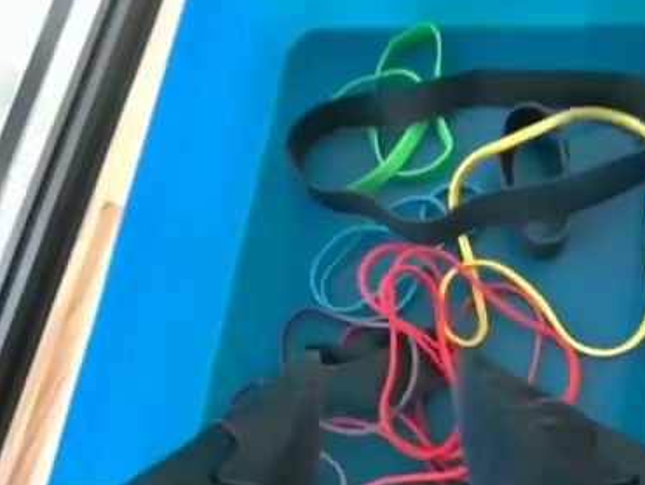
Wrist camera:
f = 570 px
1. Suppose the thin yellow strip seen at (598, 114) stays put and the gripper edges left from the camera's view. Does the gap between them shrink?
No.
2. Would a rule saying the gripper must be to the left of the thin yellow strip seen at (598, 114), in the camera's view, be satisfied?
Yes.
